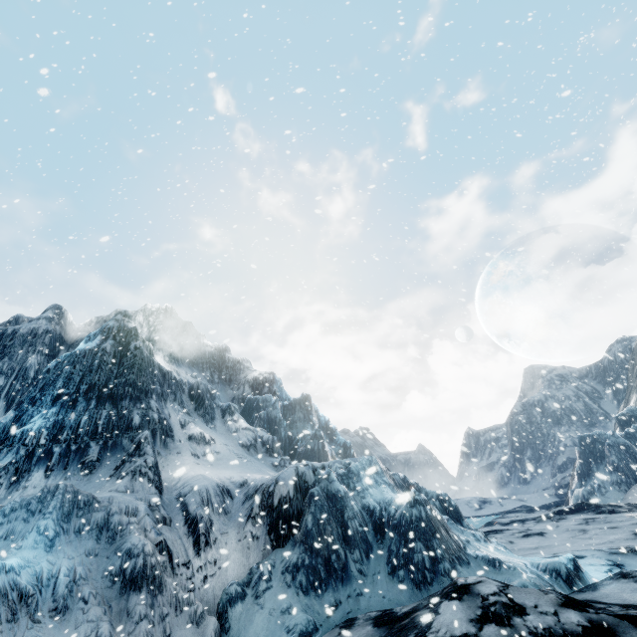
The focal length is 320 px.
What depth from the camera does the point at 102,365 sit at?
2205 cm

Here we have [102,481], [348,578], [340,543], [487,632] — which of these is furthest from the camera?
[102,481]

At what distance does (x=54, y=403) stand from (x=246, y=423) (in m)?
14.8

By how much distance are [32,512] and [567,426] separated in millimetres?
91657

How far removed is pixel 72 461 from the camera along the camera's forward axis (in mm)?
16797

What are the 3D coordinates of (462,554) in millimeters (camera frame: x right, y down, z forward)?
(4957, 8147, 10977)

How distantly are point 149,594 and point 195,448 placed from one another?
554 inches

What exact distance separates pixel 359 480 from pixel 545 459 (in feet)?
256

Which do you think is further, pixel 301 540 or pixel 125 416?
pixel 125 416

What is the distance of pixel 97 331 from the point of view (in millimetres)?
25109

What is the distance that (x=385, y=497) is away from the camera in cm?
1395

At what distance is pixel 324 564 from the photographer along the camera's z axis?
36.1 feet

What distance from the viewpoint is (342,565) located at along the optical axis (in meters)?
11.0

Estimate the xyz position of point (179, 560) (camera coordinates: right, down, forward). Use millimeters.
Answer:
(-4673, 8156, 10719)

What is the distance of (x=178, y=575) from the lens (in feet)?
33.9

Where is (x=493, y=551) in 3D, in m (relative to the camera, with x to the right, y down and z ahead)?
(6.63, 8.86, 12.09)

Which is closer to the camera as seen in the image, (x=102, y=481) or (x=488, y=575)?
(x=488, y=575)

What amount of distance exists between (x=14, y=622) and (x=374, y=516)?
1078 cm

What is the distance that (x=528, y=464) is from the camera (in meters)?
73.1

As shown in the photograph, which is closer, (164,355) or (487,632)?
(487,632)

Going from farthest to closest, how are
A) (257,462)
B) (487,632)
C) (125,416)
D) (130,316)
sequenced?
(130,316)
(257,462)
(125,416)
(487,632)

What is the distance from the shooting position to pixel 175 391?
27125 millimetres

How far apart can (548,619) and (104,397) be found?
2335 centimetres
